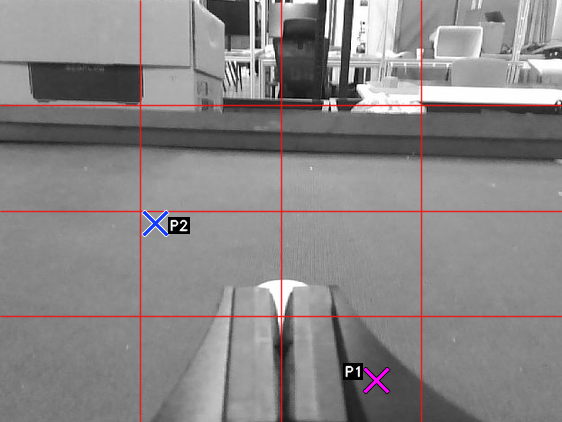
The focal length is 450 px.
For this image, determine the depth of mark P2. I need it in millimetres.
579 millimetres

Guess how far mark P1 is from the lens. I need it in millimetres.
80 millimetres

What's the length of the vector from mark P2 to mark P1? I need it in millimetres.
530 millimetres

